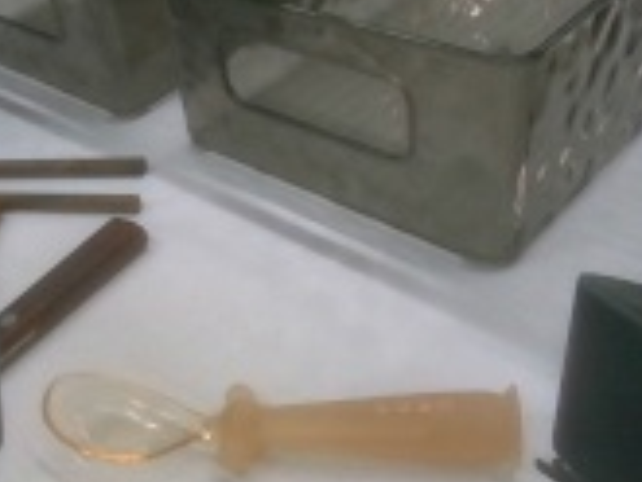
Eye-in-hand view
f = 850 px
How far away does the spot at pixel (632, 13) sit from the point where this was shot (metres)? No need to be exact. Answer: Approximately 0.29 m.
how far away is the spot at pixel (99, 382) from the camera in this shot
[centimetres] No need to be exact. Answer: It's roughly 26 cm from the lens.
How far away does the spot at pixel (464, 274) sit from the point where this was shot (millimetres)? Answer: It's 288 mm away.
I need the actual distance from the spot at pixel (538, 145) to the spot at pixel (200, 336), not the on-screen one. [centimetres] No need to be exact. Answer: Estimated: 12 cm.
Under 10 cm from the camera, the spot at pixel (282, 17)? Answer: no
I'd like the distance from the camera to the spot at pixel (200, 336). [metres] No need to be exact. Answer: Approximately 0.27 m.
